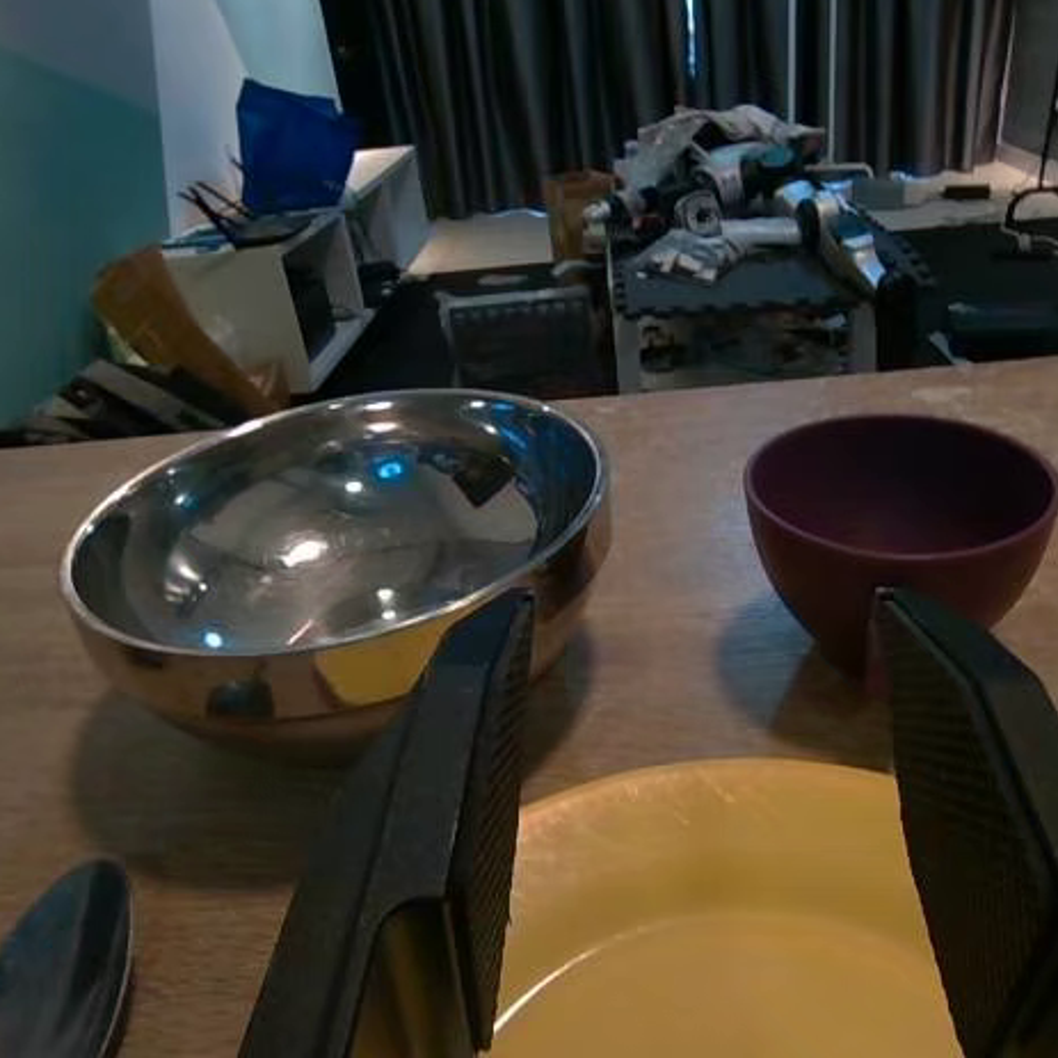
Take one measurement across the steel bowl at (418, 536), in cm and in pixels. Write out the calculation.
Real span ≈ 15.3 cm
Opposite edges: (104, 672), (603, 457)
Apparent span = √((603 - 104)² + (672 - 457)²) = 543 px
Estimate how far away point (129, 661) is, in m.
0.232
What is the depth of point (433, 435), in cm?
33.8
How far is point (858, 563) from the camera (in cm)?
24.6
